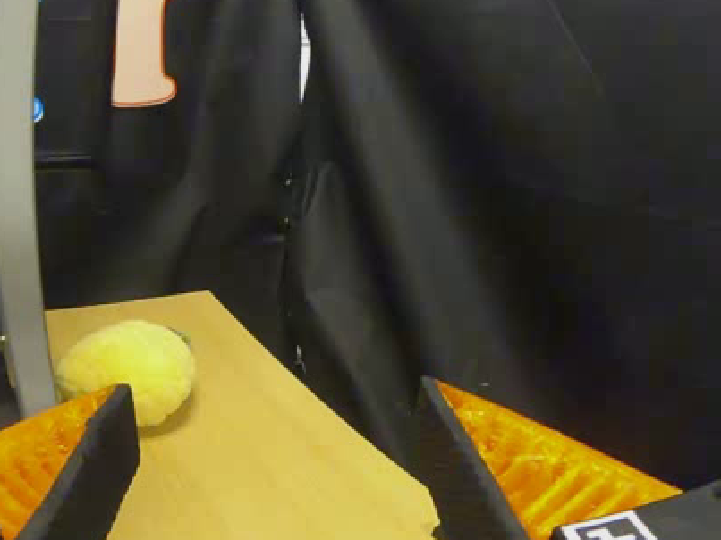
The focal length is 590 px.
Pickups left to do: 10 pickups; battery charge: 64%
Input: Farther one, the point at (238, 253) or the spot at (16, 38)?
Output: I'd go with the point at (238, 253).
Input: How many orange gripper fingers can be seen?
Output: Two
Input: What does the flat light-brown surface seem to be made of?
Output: It seems to be made of wood.
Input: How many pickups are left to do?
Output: There are 10 pickups left to do.
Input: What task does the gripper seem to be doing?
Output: Reaching to pick up a yellow plush object
